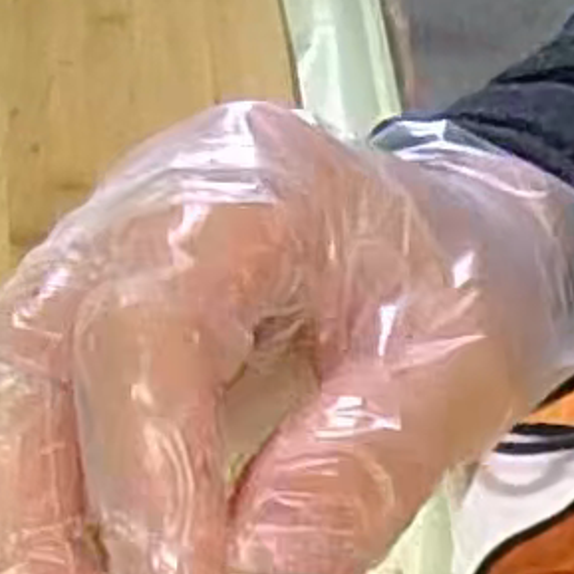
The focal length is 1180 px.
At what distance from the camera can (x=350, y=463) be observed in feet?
0.504

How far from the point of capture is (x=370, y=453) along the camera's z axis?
15.5cm

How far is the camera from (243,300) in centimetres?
15.5

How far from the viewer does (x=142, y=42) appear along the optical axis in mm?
547

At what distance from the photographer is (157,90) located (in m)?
0.543

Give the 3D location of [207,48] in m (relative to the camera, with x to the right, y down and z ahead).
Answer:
(-0.038, -0.113, 0.551)

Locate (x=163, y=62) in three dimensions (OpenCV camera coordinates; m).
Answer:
(-0.058, -0.105, 0.546)

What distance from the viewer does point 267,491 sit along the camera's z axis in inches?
5.90

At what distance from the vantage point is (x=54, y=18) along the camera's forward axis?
549 millimetres

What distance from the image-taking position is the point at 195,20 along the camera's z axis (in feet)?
1.821

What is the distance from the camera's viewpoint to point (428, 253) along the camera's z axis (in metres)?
0.179

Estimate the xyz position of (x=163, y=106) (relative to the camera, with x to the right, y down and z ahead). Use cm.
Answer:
(-5.7, -8.4, 54.2)
